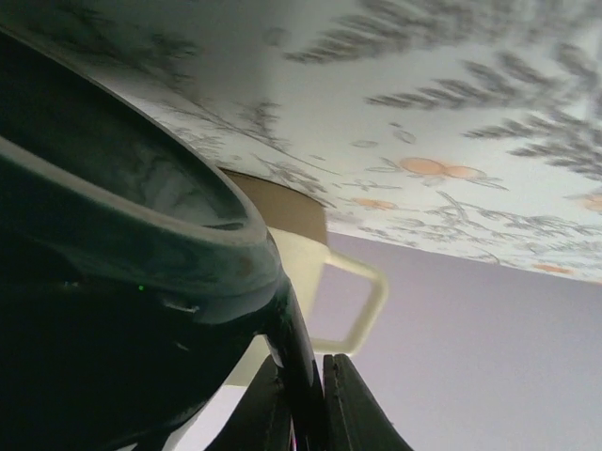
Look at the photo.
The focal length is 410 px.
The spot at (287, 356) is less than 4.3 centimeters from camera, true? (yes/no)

No.

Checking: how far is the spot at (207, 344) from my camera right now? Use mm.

84 millimeters.

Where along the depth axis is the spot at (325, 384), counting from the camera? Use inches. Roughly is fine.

3 inches.

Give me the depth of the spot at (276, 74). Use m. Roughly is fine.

0.07 meters.

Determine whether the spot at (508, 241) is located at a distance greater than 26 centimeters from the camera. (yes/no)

No.

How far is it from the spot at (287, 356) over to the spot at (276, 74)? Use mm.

55 millimeters.

